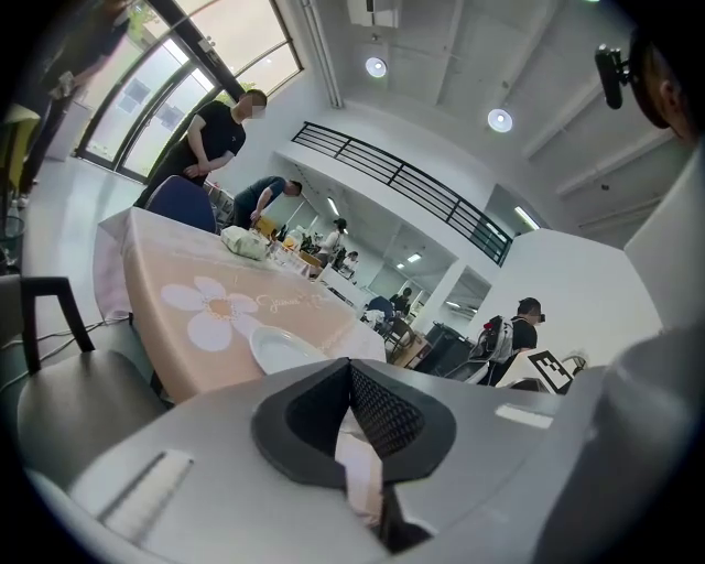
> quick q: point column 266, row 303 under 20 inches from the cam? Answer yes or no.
yes
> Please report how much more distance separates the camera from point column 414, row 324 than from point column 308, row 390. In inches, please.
119.8 inches
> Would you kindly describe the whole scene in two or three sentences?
A fisheye camera looks past a pair of dark jaws towards a table with a peach-coloured, flower-printed cover. Several people are around the room, including one in dark clothes standing beside the table and one wearing a backpack on the right. The room has white walls, large glass doors, ceiling lights and an upper level with a black railing.
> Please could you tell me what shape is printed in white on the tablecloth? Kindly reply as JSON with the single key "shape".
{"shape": "flower"}
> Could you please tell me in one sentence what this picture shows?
It is a tilted wide-angle view from a gripper with dark jaws, looking out over a table in a bright, high-ceilinged indoor space where several people are standing or working.
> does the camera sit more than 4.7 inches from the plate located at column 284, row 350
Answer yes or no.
yes
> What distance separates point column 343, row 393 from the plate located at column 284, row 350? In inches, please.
6.9 inches
